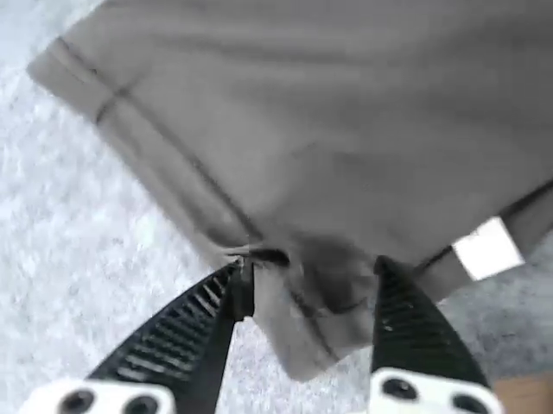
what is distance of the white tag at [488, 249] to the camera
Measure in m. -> The white tag at [488, 249] sits about 0.122 metres away.
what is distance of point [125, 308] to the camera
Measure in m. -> Point [125, 308] sits about 0.179 metres away.
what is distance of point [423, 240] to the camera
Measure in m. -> Point [423, 240] sits about 0.127 metres away.
